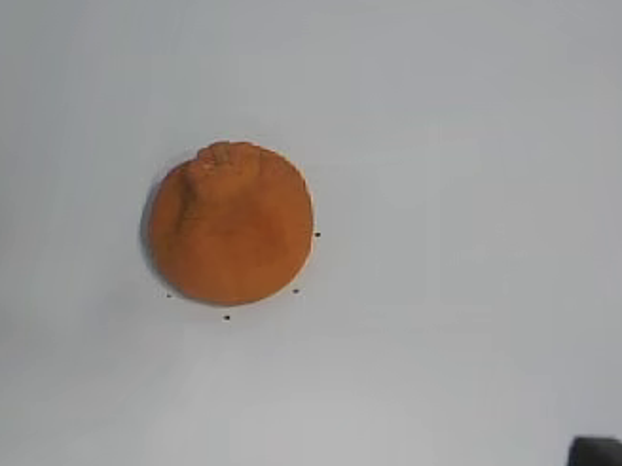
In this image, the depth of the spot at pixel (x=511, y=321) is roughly 19.4 in.
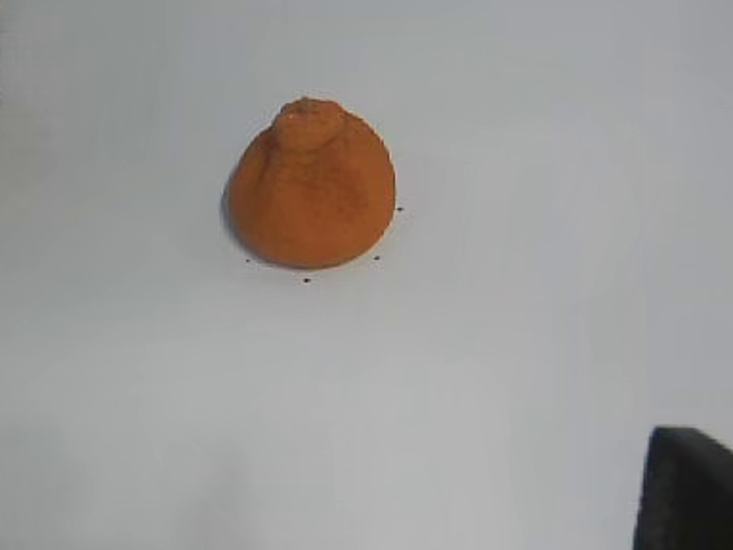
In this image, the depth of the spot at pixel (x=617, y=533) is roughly 15.6 in.
